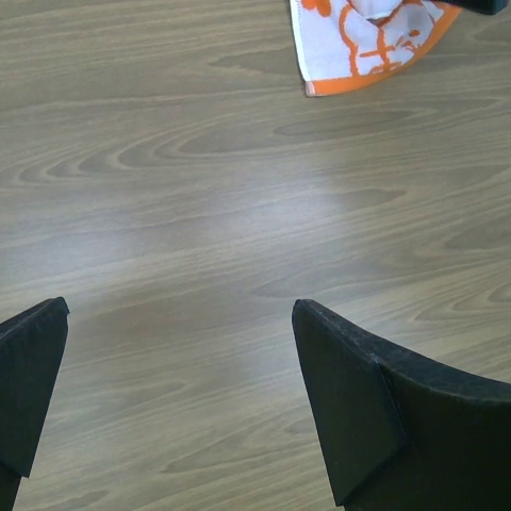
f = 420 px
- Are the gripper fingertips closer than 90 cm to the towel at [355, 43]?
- yes
